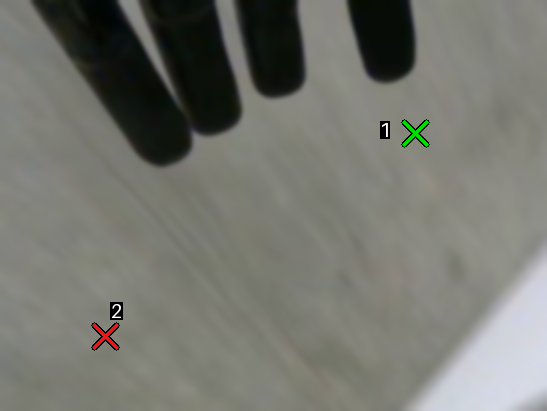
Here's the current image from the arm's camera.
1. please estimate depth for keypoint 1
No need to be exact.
~739 mm
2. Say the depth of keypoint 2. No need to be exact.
~595 mm
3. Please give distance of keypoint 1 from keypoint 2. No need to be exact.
~388 mm
